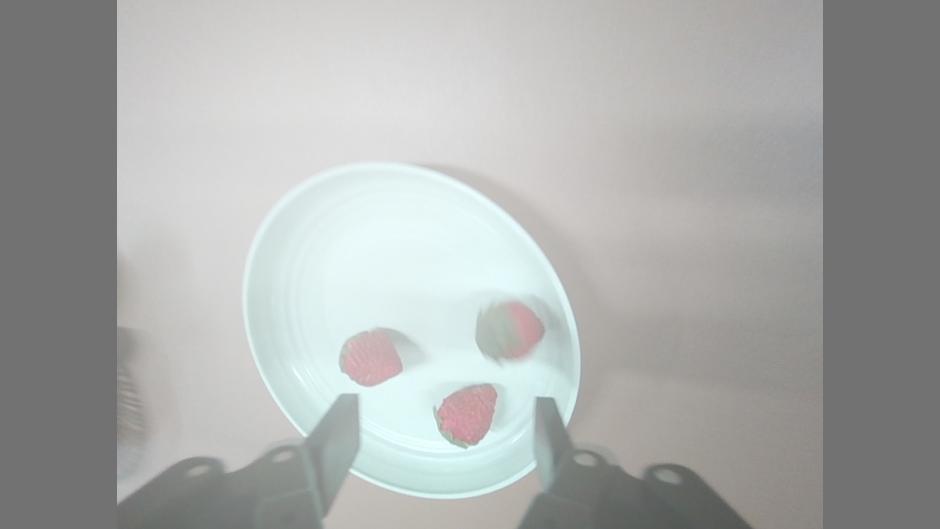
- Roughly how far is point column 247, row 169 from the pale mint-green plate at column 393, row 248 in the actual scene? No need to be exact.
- 0.11 metres.
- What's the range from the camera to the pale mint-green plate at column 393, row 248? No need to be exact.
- 0.24 metres.
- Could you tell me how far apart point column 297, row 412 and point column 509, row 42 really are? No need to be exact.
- 0.25 metres.
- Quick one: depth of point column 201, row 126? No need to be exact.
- 0.26 metres.
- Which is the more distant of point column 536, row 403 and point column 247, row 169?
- Point column 247, row 169.
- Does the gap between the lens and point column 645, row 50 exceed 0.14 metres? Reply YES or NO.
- YES.
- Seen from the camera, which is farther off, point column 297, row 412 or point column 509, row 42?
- Point column 297, row 412.
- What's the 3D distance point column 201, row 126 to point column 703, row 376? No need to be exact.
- 0.32 metres.
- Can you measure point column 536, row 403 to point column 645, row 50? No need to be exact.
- 0.15 metres.
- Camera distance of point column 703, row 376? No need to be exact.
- 0.21 metres.
